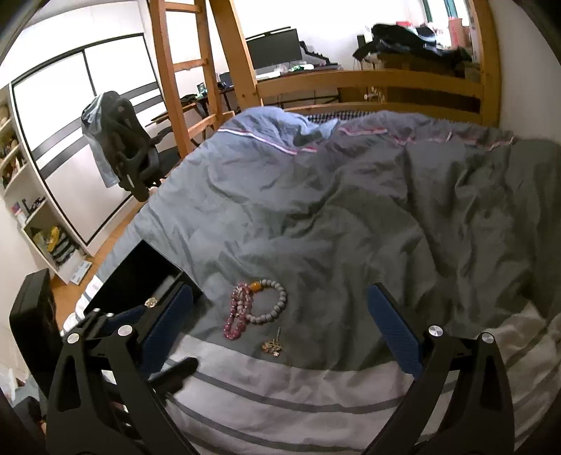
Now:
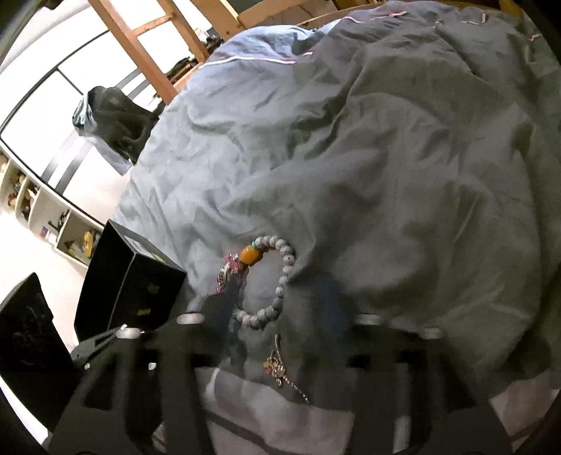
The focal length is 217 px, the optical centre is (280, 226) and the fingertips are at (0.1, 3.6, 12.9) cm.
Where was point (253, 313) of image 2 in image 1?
[257, 316]
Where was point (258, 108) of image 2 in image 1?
[263, 189]
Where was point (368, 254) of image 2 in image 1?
[323, 294]
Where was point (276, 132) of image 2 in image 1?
[276, 215]
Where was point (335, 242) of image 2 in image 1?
[309, 287]
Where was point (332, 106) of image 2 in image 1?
[313, 208]
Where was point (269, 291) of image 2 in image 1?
[268, 307]
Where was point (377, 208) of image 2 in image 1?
[330, 272]
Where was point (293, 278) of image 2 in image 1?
[286, 303]
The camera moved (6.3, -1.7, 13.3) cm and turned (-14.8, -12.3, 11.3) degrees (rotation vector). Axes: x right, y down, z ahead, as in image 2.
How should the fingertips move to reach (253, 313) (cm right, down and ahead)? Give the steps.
Same point in image 1: (257, 316)
Lens distortion: small
Corrected for the turn = (257, 316) rotated by (14.8, 12.3, -11.3) degrees = (315, 254)
Disparity in x = 315 - 253 = 62 px
Pixels from centre = 315 - 280 = 35 px
Depth = (focal length * move right - pixels from centre * move ahead) / disparity = (217 * 6.3 - 35 * 13.3) / 62 = (1367.1 - 465.5) / 62 = 901.6 / 62 = 14.5 cm
Right of the camera ~ -2.0 cm
Down from the camera ~ 6.3 cm
Offset = (right, down, depth) - fingertips = (-2.0, 6.3, 14.5) - (0.1, 3.6, 12.9) = (-2.1, 2.7, 1.6) cm
Would closing now pinch that exact spot? no
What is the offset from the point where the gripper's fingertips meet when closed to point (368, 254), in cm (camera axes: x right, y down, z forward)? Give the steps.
Same point in image 1: (323, 294)
Lens distortion: too large to triangulate
Depth by eye ~ 11.7 cm
Right of the camera ~ 5.0 cm
Down from the camera ~ 1.6 cm
Offset = (right, down, depth) - fingertips = (5.0, 1.6, 11.7) - (0.1, 3.6, 12.9) = (4.9, -2.0, -1.2) cm
Would closing now pinch that exact spot? no
